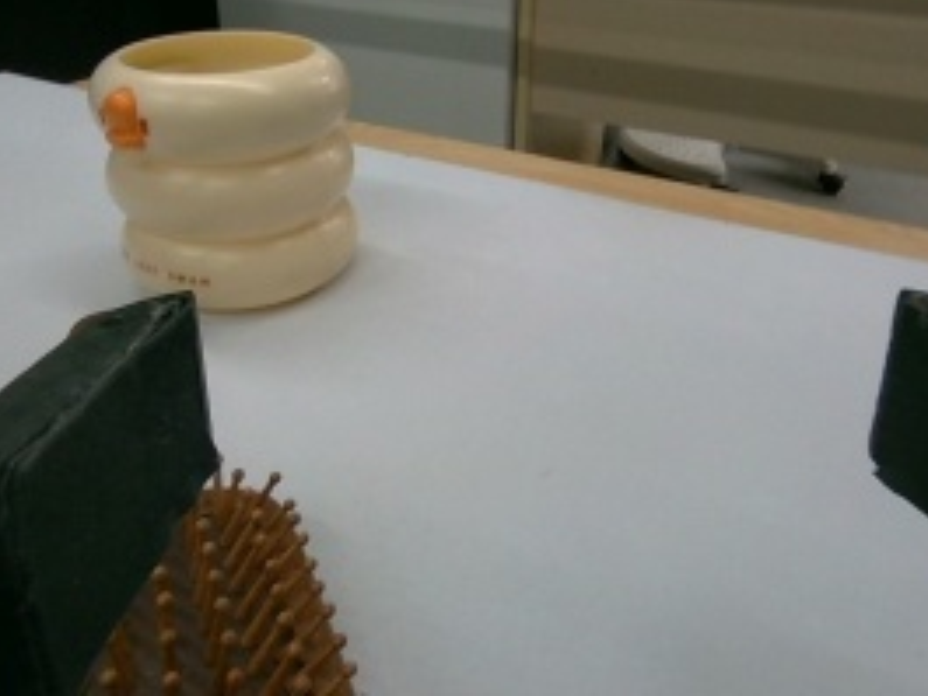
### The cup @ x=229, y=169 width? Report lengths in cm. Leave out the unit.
9.6

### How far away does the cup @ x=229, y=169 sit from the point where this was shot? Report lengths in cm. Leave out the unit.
28.9

